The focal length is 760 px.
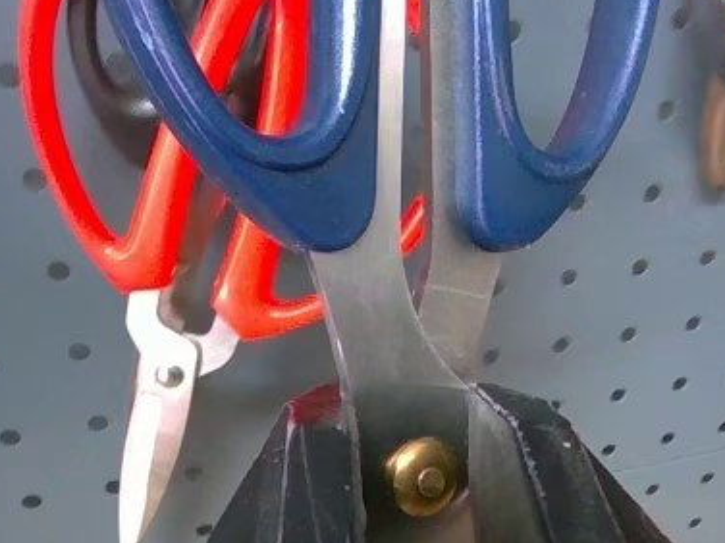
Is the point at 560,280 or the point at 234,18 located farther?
the point at 560,280

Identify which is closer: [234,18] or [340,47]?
[340,47]

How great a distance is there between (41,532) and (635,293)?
0.20 m

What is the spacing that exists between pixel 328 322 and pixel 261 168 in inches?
0.83

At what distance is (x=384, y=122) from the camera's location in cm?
9.3

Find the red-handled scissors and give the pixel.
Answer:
[164, 133]

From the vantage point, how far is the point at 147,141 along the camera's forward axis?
0.18 meters

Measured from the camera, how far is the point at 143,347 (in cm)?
18.2

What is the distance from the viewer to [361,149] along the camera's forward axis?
0.293 feet

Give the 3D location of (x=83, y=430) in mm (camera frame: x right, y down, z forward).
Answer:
(-81, 46, 218)

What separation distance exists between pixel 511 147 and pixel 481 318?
2.2 centimetres

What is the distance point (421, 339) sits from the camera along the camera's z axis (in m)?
0.10

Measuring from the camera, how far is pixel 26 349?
0.20m

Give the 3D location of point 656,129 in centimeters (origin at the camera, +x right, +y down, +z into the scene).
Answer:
(8.3, -4.0, 22.0)

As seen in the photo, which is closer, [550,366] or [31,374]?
[31,374]

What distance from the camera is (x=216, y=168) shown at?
0.08 m

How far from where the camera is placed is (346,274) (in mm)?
92

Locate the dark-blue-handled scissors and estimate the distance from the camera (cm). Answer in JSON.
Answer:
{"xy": [386, 93], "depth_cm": 9.3}

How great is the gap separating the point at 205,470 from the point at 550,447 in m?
0.17
